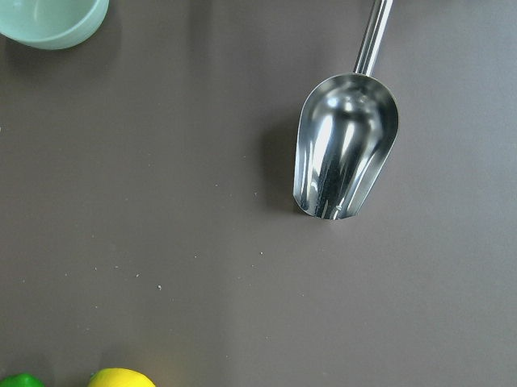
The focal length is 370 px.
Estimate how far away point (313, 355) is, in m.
0.381
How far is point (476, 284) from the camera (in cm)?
38.4
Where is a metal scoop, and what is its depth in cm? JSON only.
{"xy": [349, 120], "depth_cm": 38.2}
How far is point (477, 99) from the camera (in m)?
0.404
